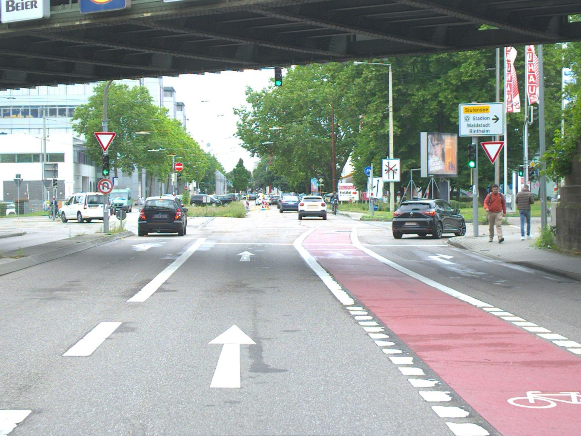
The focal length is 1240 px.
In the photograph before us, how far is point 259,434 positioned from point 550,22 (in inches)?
851

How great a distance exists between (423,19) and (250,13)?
17.1 ft

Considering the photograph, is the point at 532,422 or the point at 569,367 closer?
the point at 532,422

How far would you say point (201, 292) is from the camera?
780 inches

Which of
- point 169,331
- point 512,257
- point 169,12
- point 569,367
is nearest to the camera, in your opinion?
point 569,367

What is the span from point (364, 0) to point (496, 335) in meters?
9.61

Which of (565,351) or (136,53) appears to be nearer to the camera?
(565,351)

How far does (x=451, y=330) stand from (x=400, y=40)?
48.9 feet

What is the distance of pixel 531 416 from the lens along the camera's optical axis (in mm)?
8827

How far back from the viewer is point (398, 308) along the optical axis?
57.5 ft

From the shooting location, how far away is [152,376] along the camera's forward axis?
34.9 ft

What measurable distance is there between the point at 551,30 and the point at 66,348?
60.7 feet

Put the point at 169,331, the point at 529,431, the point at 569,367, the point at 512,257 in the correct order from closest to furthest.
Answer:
1. the point at 529,431
2. the point at 569,367
3. the point at 169,331
4. the point at 512,257

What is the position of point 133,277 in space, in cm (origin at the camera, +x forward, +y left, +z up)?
(2335, 295, -111)

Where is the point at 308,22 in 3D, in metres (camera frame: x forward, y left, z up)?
(25.49, -0.37, 3.97)

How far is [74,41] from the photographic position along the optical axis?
27.7m

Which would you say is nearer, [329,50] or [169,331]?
[169,331]

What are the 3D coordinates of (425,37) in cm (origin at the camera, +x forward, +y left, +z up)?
(2929, -316, 422)

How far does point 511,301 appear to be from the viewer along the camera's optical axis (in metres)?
19.0

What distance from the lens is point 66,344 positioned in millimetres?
12742

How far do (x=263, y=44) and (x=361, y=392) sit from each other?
19756mm

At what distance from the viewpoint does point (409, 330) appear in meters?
14.7

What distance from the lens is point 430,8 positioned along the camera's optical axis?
2349cm
